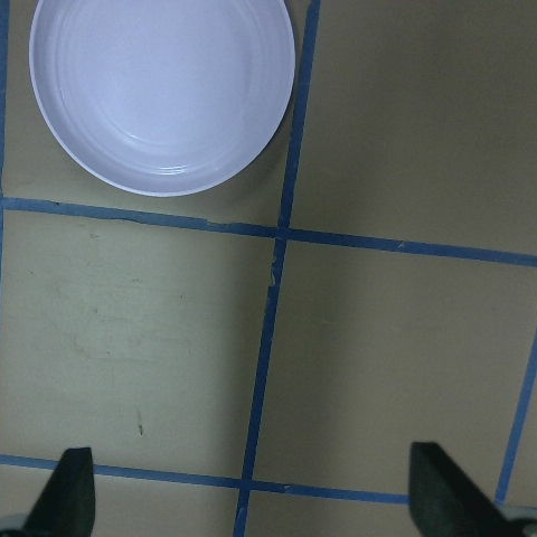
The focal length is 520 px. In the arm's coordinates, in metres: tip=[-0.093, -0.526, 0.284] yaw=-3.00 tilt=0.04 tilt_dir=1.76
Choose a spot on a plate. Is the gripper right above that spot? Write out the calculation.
Plate: pixel (163, 94)
Where the gripper would land: (223, 284)
Error right in the image ≈ -0.046 m
Error up in the image ≈ 0.158 m
Image right, in the arm's axes = (cos(yaw), sin(yaw)) = (cos(-3.00), sin(-3.00)) = (-0.990, -0.141)
Image up, in the arm's axes = (-sin(yaw), cos(yaw)) = (0.141, -0.990)
Move = error right * image right + error up * image up = -0.046 * (-0.990, -0.141) + 0.158 * (0.141, -0.990) = (0.068, -0.150) m
Goal = tip + move = (-0.093, -0.526) + (0.068, -0.150) = (-0.025, -0.676) m
Distance to move = sqrt(0.068^2 + (-0.150)^2) = 0.165 m
Lined up (within 0.02 m)? 0.165 >= 0.02, so no
